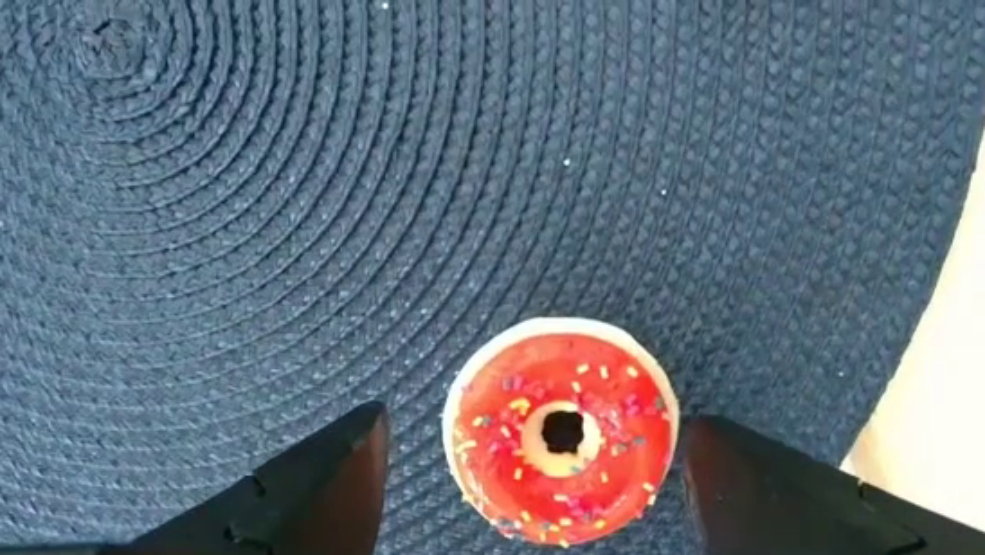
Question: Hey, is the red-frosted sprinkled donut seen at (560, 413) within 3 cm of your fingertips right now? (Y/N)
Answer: Y

